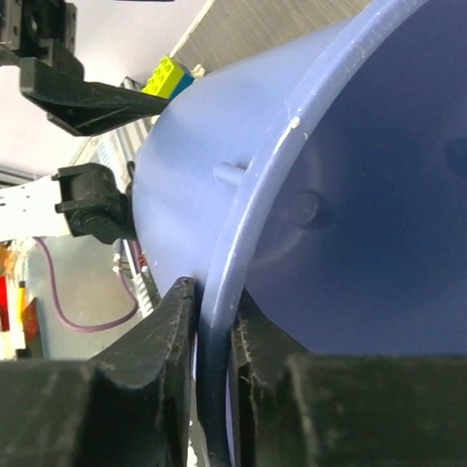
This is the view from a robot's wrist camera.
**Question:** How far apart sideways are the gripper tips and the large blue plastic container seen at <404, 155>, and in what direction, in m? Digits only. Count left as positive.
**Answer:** -0.094

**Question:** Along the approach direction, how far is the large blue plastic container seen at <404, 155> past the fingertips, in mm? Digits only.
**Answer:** 82

